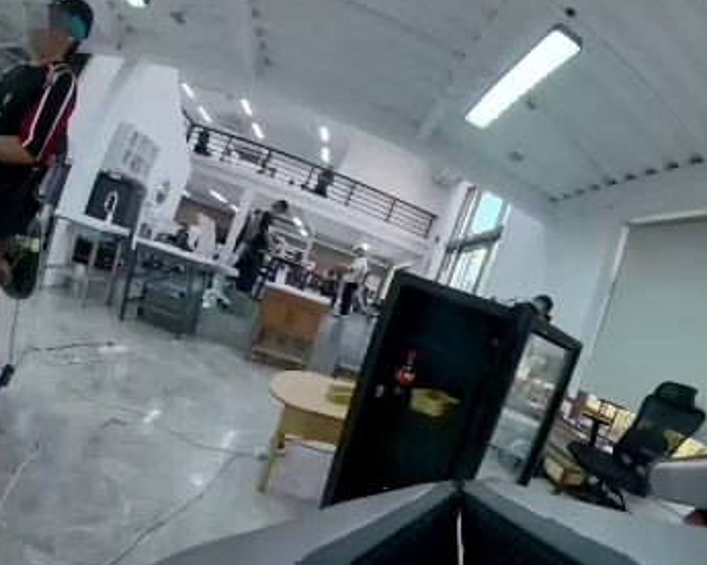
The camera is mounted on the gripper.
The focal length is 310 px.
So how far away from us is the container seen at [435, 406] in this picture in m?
0.84 metres.
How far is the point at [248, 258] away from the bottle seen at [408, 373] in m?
3.60 metres.
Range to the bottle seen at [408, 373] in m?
0.88 metres.
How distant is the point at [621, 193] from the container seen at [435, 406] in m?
3.03 metres.
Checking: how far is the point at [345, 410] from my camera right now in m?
1.28 metres.
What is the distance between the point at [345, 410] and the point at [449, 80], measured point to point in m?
2.57 metres.
